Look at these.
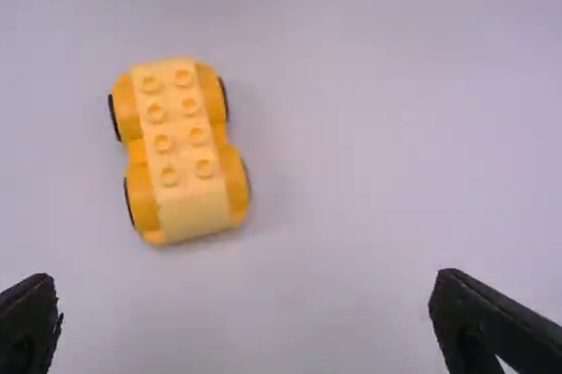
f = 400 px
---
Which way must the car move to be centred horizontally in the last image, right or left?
Right.

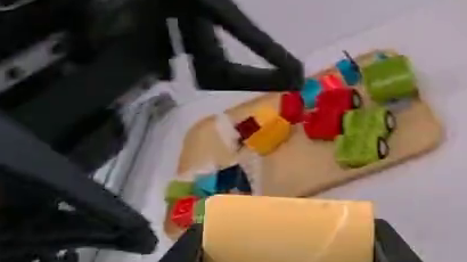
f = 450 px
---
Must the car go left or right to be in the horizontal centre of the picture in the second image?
Left.

